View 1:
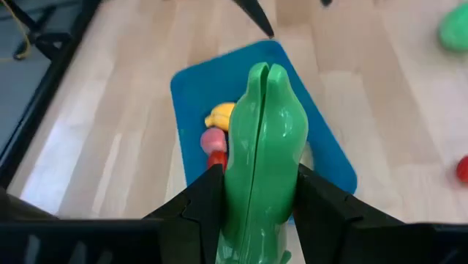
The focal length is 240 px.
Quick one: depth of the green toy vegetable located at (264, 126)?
Approximately 77 mm
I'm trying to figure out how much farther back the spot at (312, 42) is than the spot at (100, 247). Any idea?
Approximately 295 mm
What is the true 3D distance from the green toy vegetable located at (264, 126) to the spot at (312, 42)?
Approximately 301 mm
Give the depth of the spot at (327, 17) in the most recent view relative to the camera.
Approximately 349 mm
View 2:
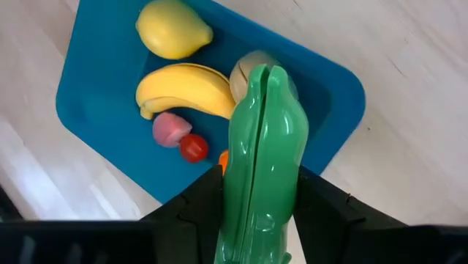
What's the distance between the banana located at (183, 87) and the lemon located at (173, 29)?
Approximately 40 mm
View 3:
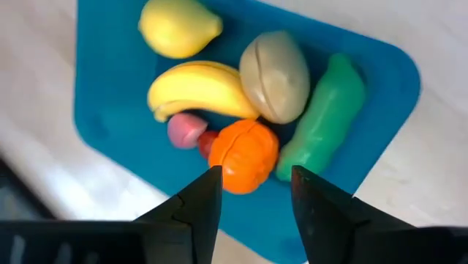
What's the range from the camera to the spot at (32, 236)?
Approximately 35 mm
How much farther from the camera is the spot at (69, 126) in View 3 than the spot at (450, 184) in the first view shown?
93 mm
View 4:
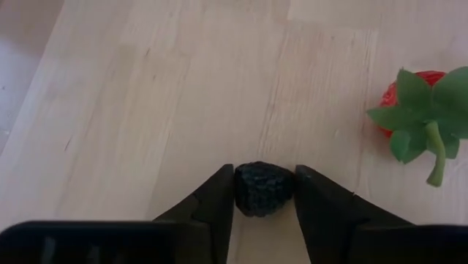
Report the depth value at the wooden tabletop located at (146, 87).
Approximately 117 mm
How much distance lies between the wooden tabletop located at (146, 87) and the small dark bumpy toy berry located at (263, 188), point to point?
Approximately 76 mm
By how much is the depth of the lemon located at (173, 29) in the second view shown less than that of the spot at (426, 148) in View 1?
62 mm
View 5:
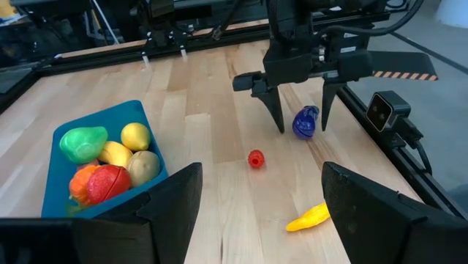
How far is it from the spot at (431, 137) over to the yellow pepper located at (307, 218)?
Approximately 1697 mm
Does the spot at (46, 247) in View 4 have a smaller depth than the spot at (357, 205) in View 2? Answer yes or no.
Yes
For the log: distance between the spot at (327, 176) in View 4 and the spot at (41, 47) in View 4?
Approximately 164 mm
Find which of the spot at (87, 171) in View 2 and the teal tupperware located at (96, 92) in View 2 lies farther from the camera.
The spot at (87, 171) in View 2
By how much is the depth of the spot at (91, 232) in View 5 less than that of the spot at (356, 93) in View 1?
230 mm
